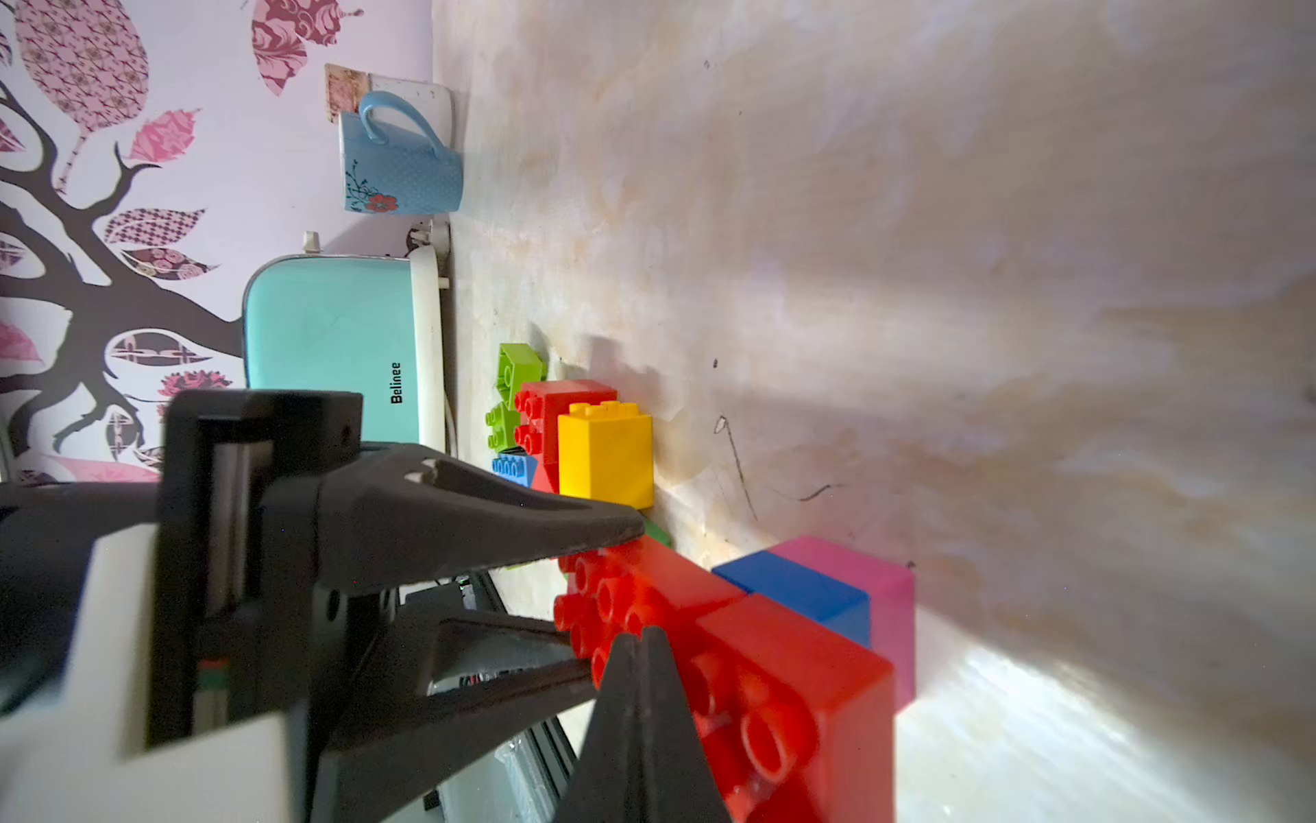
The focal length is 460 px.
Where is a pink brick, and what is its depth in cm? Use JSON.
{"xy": [884, 578], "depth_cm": 11.0}
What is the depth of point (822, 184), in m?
0.128
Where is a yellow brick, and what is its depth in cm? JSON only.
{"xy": [605, 435], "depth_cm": 19.1}
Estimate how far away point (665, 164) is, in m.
0.187
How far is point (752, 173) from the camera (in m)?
0.149
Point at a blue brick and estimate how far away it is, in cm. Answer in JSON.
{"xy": [811, 592], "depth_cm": 10.5}
